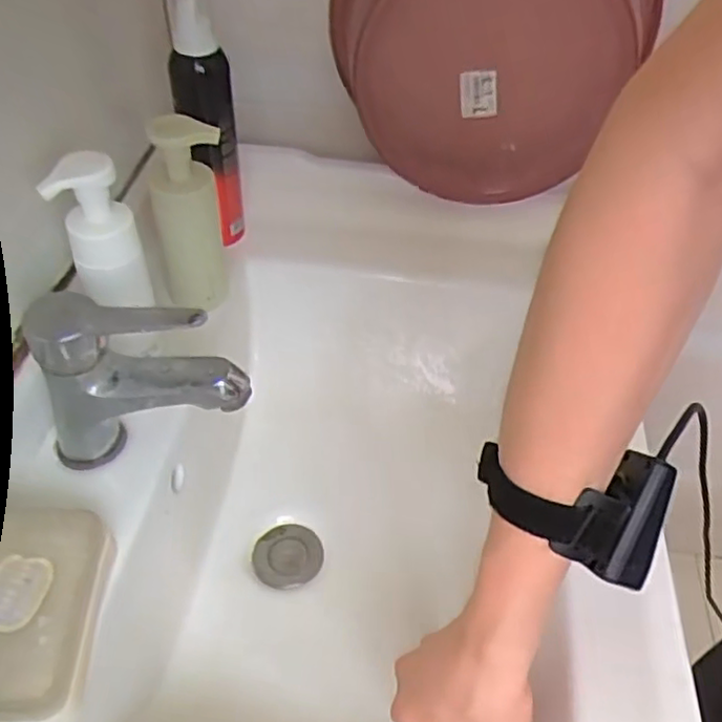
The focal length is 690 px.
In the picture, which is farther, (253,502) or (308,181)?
(308,181)

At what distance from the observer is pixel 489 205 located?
26.89 inches

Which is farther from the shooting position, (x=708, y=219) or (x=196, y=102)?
(x=196, y=102)

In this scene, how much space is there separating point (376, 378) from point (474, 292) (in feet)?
0.417

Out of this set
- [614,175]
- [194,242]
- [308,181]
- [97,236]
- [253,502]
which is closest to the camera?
[614,175]

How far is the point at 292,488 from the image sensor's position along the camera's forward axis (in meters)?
0.648

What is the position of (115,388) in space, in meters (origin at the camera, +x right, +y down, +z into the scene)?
(-0.154, 0.017, 0.434)

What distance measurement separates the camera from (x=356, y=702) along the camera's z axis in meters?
0.481

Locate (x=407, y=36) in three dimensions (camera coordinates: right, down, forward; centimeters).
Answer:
(4.1, -28.4, 60.3)

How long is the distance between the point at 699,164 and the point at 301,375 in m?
0.459

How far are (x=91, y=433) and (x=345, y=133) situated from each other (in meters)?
0.492

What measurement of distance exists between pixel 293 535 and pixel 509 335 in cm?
27.8

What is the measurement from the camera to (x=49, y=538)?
0.403 m

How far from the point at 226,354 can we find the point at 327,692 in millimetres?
311

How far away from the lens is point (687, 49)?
25.7cm

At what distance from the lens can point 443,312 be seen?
668 millimetres

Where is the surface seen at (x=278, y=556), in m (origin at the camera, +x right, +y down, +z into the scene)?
(-0.071, 0.169, 0.597)

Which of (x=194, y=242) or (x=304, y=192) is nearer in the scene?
(x=194, y=242)

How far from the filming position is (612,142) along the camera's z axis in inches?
10.64

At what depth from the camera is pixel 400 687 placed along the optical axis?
42.1 centimetres

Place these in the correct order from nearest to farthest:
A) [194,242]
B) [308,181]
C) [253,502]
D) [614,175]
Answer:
1. [614,175]
2. [194,242]
3. [253,502]
4. [308,181]

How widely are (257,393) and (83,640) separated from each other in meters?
0.309

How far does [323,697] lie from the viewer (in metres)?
0.487
